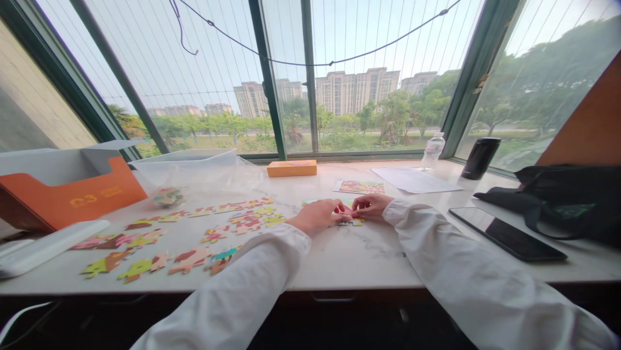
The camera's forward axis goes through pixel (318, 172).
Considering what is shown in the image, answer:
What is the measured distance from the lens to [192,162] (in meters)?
0.57

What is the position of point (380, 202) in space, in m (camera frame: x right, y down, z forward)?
(0.152, 0.097, 0.376)

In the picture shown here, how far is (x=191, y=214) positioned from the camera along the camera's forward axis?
1.451 ft

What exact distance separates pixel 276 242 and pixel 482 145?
80.6 cm

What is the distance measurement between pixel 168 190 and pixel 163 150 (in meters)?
0.67

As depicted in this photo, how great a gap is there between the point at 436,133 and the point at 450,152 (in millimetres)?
349

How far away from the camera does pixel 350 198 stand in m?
0.48

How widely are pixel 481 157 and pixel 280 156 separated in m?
0.88

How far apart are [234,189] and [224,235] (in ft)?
0.84

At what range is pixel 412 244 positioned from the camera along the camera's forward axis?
27.6cm

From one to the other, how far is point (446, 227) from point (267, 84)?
892 millimetres

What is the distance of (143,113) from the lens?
30.68 inches

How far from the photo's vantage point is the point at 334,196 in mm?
505

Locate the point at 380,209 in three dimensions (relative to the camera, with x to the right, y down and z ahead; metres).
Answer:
(0.148, 0.118, 0.367)

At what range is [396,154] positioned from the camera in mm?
945

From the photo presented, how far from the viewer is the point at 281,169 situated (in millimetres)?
687

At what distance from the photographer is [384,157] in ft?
3.07

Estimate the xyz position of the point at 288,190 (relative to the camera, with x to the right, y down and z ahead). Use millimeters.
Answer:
(-111, 87, 571)
